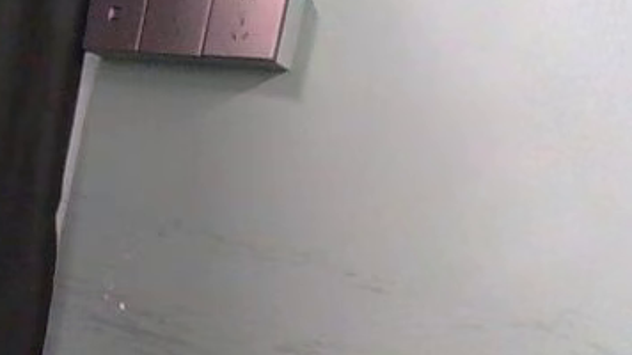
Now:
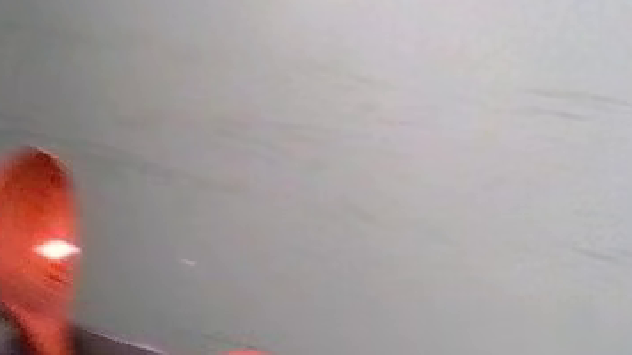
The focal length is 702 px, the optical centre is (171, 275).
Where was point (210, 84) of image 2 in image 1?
[396, 322]
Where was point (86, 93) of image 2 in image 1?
[248, 308]
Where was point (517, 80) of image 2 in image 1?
out of view
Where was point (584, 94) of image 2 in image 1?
out of view
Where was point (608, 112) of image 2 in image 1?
out of view
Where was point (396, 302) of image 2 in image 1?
out of view
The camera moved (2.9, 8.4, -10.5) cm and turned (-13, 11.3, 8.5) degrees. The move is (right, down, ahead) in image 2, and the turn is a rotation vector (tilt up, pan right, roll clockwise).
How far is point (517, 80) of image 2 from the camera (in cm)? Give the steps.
Match in image 1: out of view, so can't triangulate
Depth ~ 66.6 cm
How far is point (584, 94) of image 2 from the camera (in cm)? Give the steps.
Match in image 1: out of view, so can't triangulate
Depth ~ 64.8 cm
